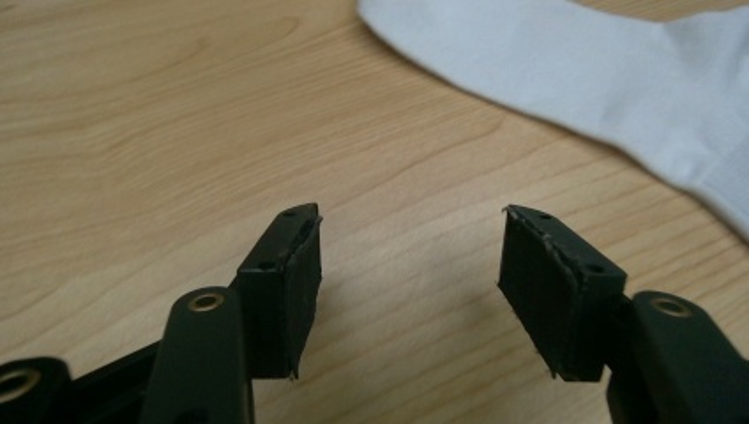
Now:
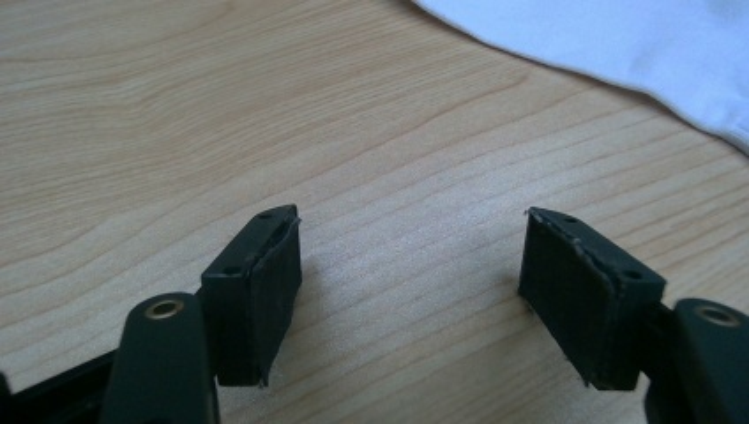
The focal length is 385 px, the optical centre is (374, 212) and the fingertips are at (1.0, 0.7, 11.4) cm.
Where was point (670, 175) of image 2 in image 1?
[637, 233]
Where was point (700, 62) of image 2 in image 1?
[669, 115]
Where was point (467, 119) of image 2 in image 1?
[439, 171]
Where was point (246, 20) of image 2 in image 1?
[218, 59]
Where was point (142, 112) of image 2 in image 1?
[108, 161]
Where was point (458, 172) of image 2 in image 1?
[431, 228]
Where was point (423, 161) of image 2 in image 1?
[395, 217]
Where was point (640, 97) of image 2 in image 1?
[609, 148]
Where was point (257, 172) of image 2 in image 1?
[224, 229]
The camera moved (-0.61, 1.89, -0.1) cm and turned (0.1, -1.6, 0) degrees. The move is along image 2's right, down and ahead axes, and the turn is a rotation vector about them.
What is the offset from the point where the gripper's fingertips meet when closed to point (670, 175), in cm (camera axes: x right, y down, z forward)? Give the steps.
Same point in image 1: (637, 233)
Lens distortion: small
With the camera's turn undone = (637, 233) rotated by (-0.1, 1.6, 0) degrees = (653, 234)
Shift in y = 234 - 175 = 59 px
Pixels from centre = 234 - 212 = 22 px
Depth = (focal length * move down - pixels from centre * move ahead) / shift = (385 * 1.89 - 22 * (-0.1)) / 59 = (727.65 - (-2.2)) / 59 = 729.85 / 59 = 12.4 cm
Right of the camera = (x - centre x) * depth / focal length = (670 - 374) * 12.4 / 385 = 9.5 cm
Down from the camera = (y - centre y) * depth / focal length = (175 - 212) * 12.4 / 385 = -1.2 cm
Offset = (right, down, depth) - fingertips = (9.5, -1.2, 12.4) - (1.0, 0.7, 11.4) = (8.5, -1.9, 1.0) cm
Is that point where the fingertips would close? no
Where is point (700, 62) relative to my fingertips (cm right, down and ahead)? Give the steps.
Same point in image 1: (669, 115)
Lens distortion: small
With the camera's turn undone = (669, 115) rotated by (-0.1, 1.6, 0) degrees = (686, 114)
Shift in y = 114 - 62 = 52 px
Pixels from centre = 114 - 212 = -98 px
Depth = (focal length * move down - pixels from centre * move ahead) / shift = (385 * 1.89 - (-98) * (-0.1)) / 52 = (727.65 - 9.8) / 52 = 717.85 / 52 = 13.8 cm
Right of the camera = (x - centre x) * depth / focal length = (700 - 374) * 13.8 / 385 = 11.7 cm
Down from the camera = (y - centre y) * depth / focal length = (62 - 212) * 13.8 / 385 = -5.4 cm
Offset = (right, down, depth) - fingertips = (11.7, -5.4, 13.8) - (1.0, 0.7, 11.4) = (10.7, -6.1, 2.4) cm
Is that point where the fingertips would close? no
